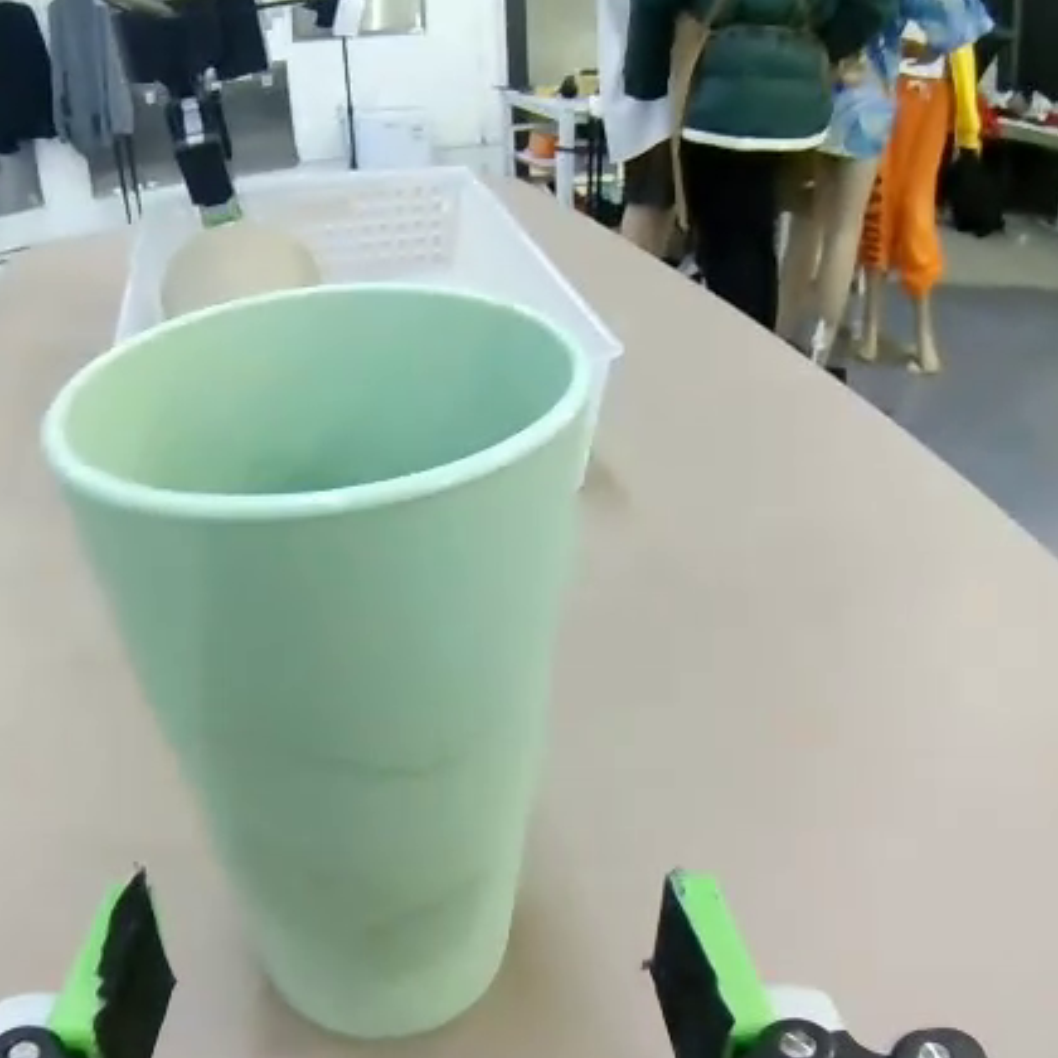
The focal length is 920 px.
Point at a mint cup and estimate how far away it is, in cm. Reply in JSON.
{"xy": [268, 593], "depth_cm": 11.6}
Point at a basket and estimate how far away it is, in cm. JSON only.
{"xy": [429, 222], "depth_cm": 56.8}
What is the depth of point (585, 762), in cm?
28.5
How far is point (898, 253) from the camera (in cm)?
226.8
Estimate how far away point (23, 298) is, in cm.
74.3
